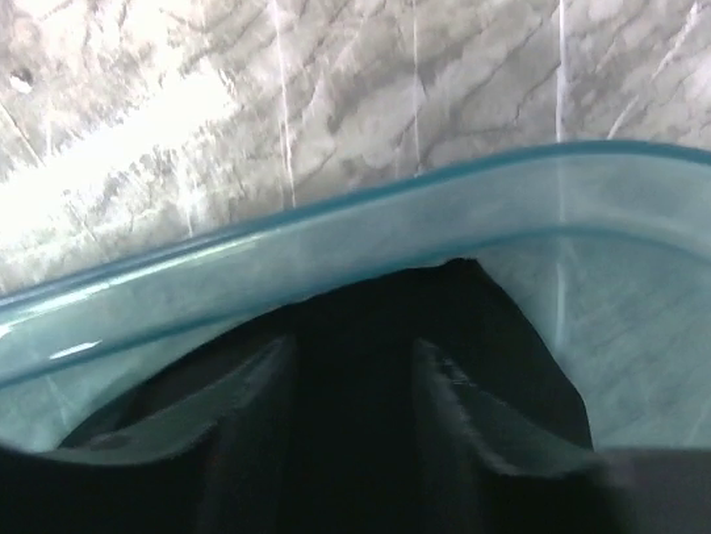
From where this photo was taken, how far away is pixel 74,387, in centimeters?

15.2 cm.

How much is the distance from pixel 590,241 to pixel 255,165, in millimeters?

101 mm.

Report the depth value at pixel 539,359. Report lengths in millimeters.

161 mm.

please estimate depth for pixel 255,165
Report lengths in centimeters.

14.1 cm.

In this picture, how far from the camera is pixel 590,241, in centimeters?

15.4 cm.

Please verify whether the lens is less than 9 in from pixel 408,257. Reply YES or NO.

YES.

